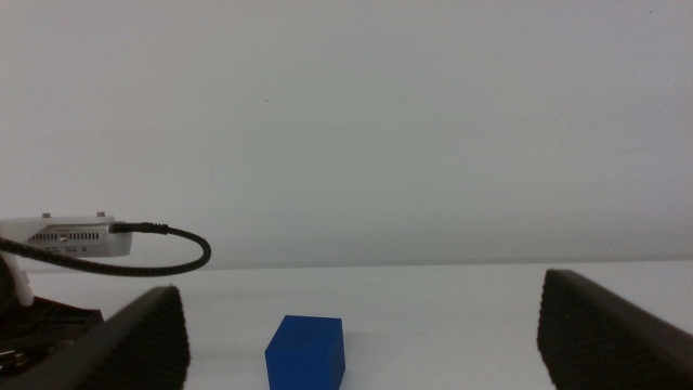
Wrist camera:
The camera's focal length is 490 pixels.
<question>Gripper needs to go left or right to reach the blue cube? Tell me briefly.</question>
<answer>From what I can see, left.</answer>
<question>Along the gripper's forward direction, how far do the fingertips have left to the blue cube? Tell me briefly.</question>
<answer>Close to 21.1 cm.</answer>
